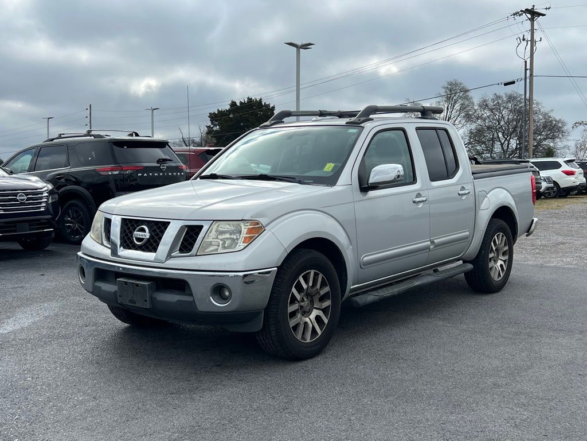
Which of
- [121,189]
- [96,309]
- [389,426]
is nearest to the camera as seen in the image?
[389,426]

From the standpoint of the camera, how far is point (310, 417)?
351 cm

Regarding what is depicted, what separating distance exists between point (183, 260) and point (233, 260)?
332 millimetres

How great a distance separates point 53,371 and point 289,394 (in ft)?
5.49

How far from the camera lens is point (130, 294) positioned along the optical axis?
4.27 m

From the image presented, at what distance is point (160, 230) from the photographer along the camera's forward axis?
427 centimetres

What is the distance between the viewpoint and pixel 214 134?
67812 millimetres

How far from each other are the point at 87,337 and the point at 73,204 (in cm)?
629

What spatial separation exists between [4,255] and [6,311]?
4267 mm

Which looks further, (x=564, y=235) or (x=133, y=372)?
(x=564, y=235)

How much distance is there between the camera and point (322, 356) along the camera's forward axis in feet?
15.1

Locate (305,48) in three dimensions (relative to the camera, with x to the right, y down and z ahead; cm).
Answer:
(56, -815, 2994)

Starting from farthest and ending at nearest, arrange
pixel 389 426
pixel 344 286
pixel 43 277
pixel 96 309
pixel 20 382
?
pixel 43 277
pixel 96 309
pixel 344 286
pixel 20 382
pixel 389 426

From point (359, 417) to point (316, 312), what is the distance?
1146 millimetres

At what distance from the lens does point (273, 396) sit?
12.6 ft

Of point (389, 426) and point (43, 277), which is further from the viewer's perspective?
point (43, 277)

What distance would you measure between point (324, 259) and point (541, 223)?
40.2ft

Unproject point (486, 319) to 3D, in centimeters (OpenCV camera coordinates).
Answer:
(174, 89, 570)

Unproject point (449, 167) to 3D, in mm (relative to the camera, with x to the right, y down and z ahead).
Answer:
(1515, -510, 6141)

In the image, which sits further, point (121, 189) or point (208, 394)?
point (121, 189)

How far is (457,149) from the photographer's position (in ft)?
20.8

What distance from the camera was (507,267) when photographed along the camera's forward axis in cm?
698

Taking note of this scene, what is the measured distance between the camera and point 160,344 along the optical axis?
16.2 feet
